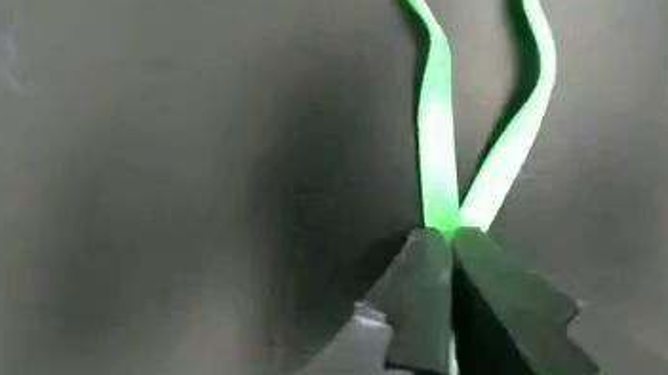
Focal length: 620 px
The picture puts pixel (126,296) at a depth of 4 inches.
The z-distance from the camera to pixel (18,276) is 4 inches.
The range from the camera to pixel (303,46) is 4 inches.
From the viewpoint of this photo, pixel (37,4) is 4 inches away.
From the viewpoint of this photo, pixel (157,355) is 4 inches away.
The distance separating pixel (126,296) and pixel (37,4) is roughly 2 inches.
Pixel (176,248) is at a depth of 4 inches.
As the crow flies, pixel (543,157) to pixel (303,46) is 2 inches.
